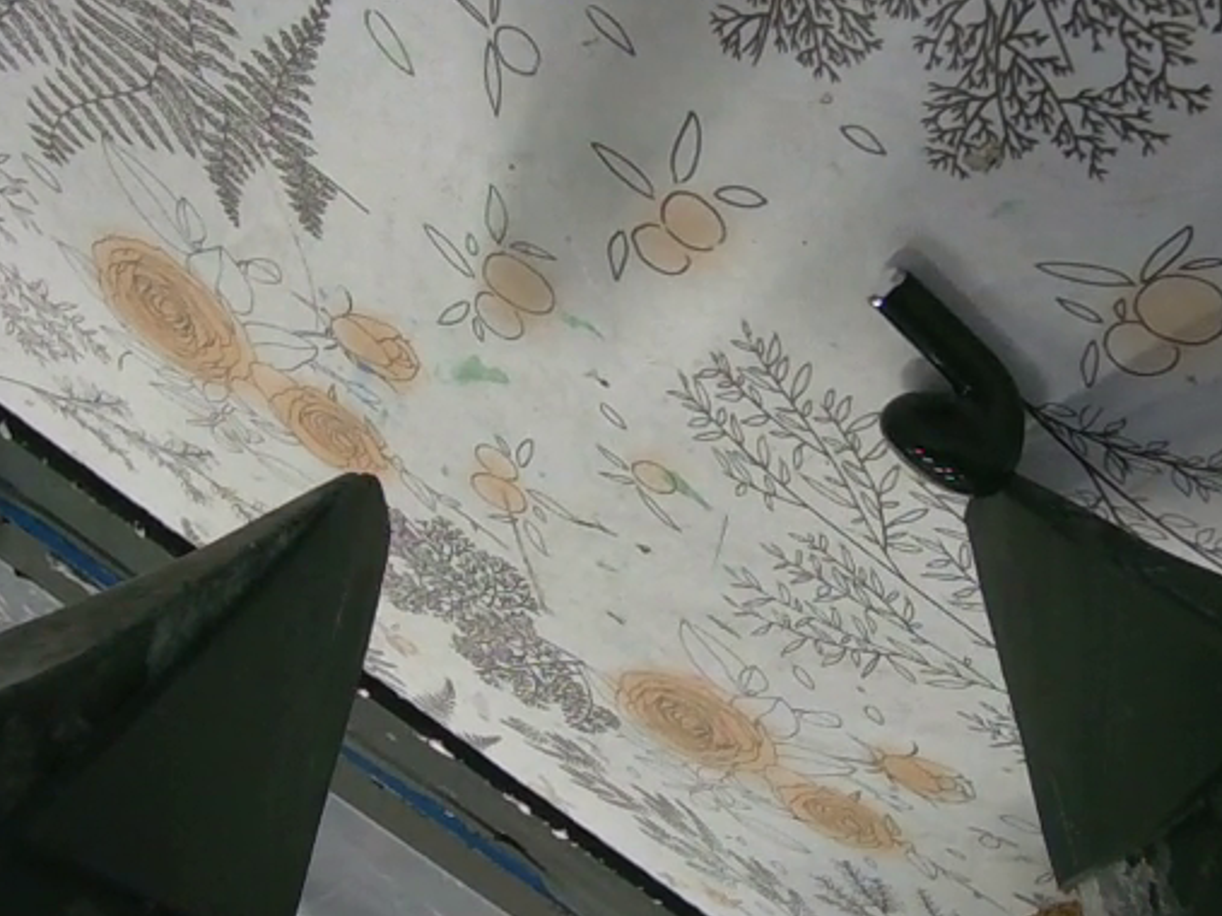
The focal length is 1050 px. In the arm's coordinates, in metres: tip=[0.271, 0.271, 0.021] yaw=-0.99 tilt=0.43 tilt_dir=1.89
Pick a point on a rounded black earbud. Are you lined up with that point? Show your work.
Rounded black earbud: pixel (955, 430)
Where the gripper would land: (730, 403)
Offset right in the picture ~ 0.034 m
Offset up in the picture ~ 0.014 m, ignoring height (the point only appears below the landing spot because of the viewpoint)
Picture right, in the arm's axes = (cos(yaw), sin(yaw)) = (cos(-0.99), sin(-0.99)) = (0.549, -0.836)
Picture up, in the arm's axes = (-sin(yaw), cos(yaw)) = (0.836, 0.549)
Move = offset right * picture right + offset up * picture up = 0.034 * (0.549, -0.836) + 0.014 * (0.836, 0.549) = (0.030, -0.021) m
New position = tip + move = (0.271, 0.271) + (0.030, -0.021) = (0.301, 0.250) m
Distance to move = sqrt(0.030**2 + (-0.021)**2) = 0.037 m
Lined up (within 0.02 m)? 0.037 >= 0.02, so no
